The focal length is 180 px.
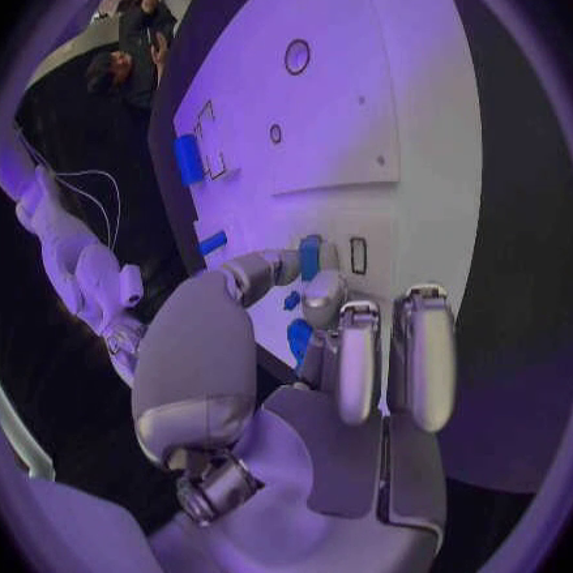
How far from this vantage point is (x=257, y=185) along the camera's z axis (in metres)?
0.163

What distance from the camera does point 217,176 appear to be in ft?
0.565

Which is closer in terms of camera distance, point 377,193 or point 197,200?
point 377,193

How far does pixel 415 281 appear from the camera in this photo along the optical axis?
0.104 m

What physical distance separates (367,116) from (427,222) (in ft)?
0.206

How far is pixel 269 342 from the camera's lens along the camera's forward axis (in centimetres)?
32.1

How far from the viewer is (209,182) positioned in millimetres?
223

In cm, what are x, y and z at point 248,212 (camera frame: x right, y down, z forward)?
(-4.2, -6.6, 18.9)

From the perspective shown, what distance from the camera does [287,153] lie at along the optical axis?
123 mm

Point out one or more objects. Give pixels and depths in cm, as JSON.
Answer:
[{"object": "peg", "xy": [311, 255], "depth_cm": 13.0}]

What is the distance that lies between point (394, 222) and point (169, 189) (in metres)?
0.499

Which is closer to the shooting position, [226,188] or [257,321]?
[226,188]

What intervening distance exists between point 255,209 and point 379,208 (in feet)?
0.408

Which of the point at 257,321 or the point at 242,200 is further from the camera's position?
the point at 257,321

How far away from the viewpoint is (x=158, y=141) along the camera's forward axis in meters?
0.322

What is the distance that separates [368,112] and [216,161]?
0.153m

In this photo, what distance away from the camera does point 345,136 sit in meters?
0.092

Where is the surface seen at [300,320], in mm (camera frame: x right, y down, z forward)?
(17, 33, 211)
